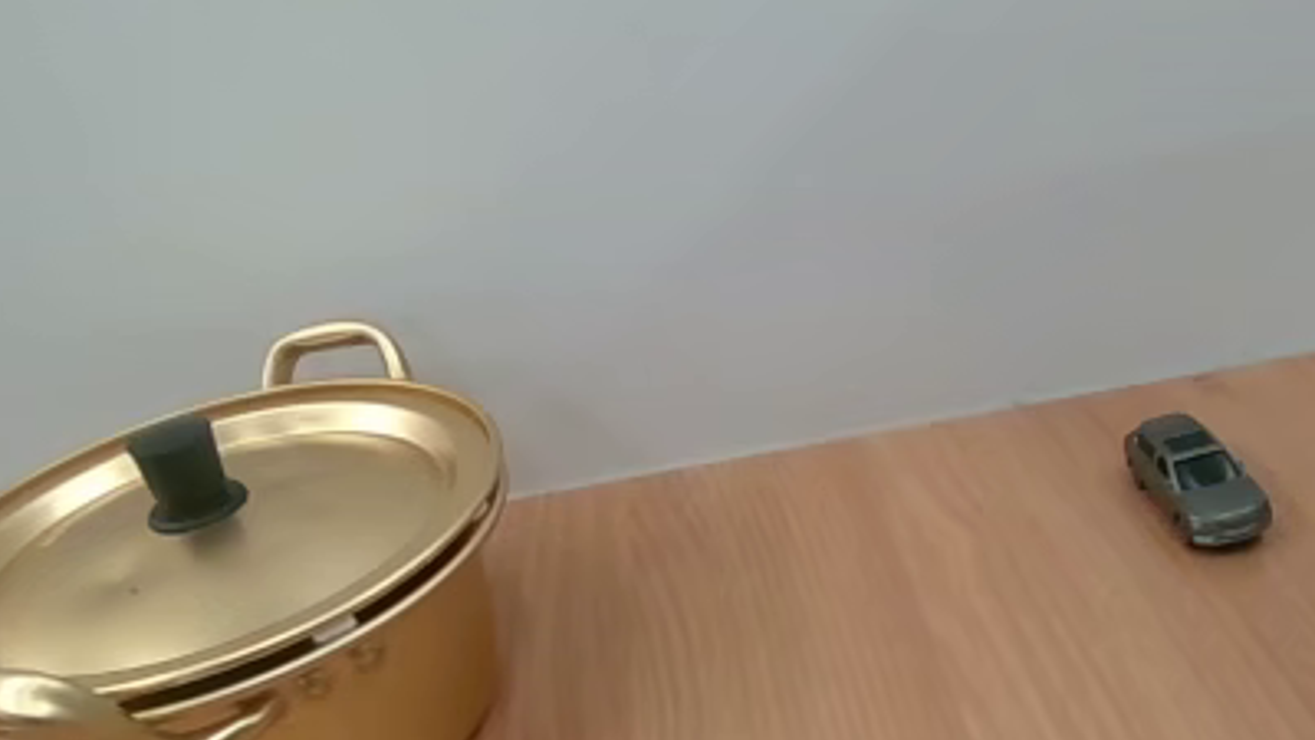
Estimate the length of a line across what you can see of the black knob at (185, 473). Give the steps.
Real size ~ 2.8 cm
Edge pixels: (169, 423), (202, 523)
Apparent size = sqrt((202 - 169)**2 + (523 - 423)**2) = 105 px
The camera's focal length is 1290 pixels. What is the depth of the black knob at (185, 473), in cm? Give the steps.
Depth = focal length * real size / apparent size = 1290 * 2.8 / 105 = 34.4 cm
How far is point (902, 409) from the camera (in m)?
0.50
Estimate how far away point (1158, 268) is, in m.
0.48
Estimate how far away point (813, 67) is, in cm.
43.4
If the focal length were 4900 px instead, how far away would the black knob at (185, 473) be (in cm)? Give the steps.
Depth = focal length * real size / apparent size = 4900 * 2.8 / 105 = 130.7 cm
